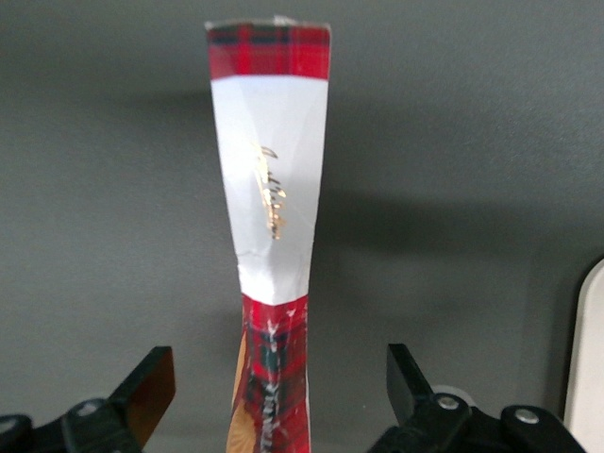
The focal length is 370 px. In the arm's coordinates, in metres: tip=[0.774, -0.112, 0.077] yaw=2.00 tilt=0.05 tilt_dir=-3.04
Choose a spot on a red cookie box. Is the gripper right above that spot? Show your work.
Red cookie box: pixel (271, 226)
Where the gripper would land: (277, 348)
Gap right in the picture ~ 0.002 m
Gap up in the picture ~ 0.059 m
Picture right, in the arm's axes = (cos(yaw), sin(yaw)) = (cos(2.00), sin(2.00)) = (-0.416, 0.909)
Picture up, in the arm's axes = (-sin(yaw), cos(yaw)) = (-0.909, -0.416)
Move = gap right * picture right + gap up * picture up = 0.002 * (-0.416, 0.909) + 0.059 * (-0.909, -0.416) = (-0.054, -0.023) m
New position = tip + move = (0.774, -0.112) + (-0.054, -0.023) = (0.720, -0.135) m
Length of the move = sqrt((-0.054)**2 + (-0.023)**2) = 0.059 m
Lined up (within 0.02 m)? 0.059 >= 0.02, so no
